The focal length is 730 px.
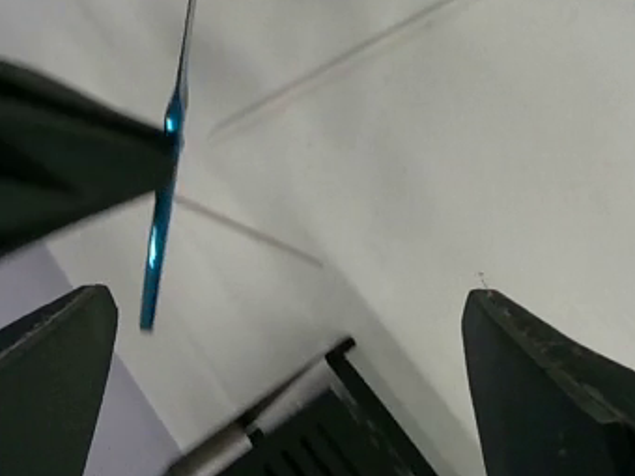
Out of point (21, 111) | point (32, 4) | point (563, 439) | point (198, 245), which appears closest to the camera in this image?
point (563, 439)

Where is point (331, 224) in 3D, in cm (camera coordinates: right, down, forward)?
(0.7, -0.7, 39.6)

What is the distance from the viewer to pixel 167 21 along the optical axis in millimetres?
429

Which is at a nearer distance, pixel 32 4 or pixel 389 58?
pixel 389 58

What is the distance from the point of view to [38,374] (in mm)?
111

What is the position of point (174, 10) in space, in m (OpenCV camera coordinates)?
(-0.083, -0.132, 0.418)

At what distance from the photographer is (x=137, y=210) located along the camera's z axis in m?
0.55

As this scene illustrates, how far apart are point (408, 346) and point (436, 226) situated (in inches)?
3.15

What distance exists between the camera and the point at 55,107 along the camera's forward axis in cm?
25.2

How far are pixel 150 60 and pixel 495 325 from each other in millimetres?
384

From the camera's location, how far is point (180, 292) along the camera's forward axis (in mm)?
557

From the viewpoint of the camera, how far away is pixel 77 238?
663mm

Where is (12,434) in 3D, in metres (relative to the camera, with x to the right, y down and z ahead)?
(-0.043, 0.027, 0.102)

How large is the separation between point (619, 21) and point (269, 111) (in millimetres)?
198

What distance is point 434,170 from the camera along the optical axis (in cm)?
32.8

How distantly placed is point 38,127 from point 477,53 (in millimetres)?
167

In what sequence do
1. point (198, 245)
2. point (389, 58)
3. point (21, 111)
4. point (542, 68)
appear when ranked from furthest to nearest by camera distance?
point (198, 245) > point (389, 58) > point (542, 68) > point (21, 111)

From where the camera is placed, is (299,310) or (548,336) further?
(299,310)

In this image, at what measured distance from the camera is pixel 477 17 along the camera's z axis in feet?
0.92

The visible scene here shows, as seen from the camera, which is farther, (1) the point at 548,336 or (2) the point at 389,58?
(2) the point at 389,58

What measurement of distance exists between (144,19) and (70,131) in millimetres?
223

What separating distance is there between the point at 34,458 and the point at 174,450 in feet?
2.04

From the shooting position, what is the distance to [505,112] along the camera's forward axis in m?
0.29
